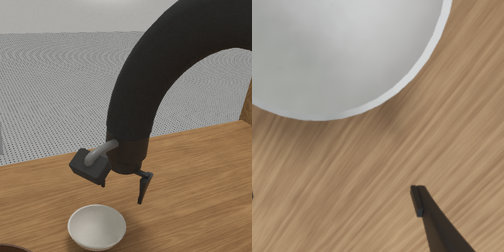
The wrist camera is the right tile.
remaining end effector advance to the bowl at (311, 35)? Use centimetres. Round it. 3 cm ahead.
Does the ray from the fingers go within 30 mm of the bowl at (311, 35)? No
